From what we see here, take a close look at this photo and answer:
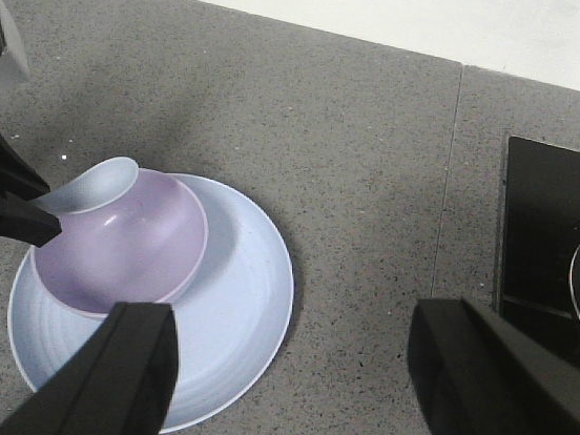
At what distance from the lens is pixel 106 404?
8.1cm

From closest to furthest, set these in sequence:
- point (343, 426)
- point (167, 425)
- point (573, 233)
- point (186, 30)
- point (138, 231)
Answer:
point (167, 425) → point (343, 426) → point (138, 231) → point (573, 233) → point (186, 30)

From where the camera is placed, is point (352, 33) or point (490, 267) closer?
point (490, 267)

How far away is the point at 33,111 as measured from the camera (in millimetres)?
549

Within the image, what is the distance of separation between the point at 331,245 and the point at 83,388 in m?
0.406

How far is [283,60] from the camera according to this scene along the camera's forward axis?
61.3cm

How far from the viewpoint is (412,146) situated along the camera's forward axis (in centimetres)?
55.5

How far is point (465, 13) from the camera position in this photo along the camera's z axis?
0.577 meters

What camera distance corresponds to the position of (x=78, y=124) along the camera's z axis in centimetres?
54.3

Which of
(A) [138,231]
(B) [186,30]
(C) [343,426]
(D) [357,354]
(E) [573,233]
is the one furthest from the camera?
(B) [186,30]

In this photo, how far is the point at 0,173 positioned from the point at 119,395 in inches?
12.27

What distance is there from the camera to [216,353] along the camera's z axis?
16.46 inches

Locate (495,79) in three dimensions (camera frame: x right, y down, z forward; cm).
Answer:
(24.7, -16.6, 62.0)

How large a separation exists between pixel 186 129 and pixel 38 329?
0.240m

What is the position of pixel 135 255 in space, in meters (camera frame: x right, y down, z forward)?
(-0.134, 0.033, 0.454)

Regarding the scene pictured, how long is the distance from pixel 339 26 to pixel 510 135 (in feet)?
0.792

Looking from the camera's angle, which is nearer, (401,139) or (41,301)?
(41,301)

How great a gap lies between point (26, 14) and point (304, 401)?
0.555m

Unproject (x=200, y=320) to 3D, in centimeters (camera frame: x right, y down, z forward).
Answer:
(-7.4, 8.5, 43.3)

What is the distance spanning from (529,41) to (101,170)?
482mm

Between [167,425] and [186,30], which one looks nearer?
[167,425]

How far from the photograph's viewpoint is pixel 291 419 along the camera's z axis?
403 mm

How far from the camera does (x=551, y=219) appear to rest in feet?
1.675
